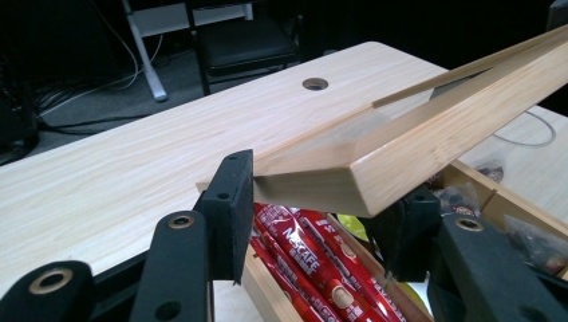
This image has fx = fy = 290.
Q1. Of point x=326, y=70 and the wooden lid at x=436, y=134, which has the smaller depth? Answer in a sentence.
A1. When point x=326, y=70 and the wooden lid at x=436, y=134 are compared by distance to the camera, the closer is the wooden lid at x=436, y=134.

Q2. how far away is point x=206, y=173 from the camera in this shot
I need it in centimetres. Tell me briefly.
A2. The depth of point x=206, y=173 is 38.6cm.

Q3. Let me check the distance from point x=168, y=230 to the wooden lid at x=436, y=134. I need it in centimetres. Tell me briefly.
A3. From point x=168, y=230 to the wooden lid at x=436, y=134 it is 7.1cm.

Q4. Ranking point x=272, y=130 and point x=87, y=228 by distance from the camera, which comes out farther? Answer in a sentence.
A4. Measured from the camera, the farther of point x=272, y=130 and point x=87, y=228 is point x=272, y=130.

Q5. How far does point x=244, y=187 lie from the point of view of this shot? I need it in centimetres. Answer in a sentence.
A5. The distance between the camera and point x=244, y=187 comes out to 8.8cm.

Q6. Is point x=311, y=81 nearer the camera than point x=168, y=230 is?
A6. No.

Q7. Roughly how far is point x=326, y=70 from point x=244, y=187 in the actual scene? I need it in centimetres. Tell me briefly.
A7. Straight-line distance, point x=326, y=70 to point x=244, y=187: 55.1cm.

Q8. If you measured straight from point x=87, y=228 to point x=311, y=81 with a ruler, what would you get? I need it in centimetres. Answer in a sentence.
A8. The segment joining point x=87, y=228 and point x=311, y=81 has a length of 43.2cm.

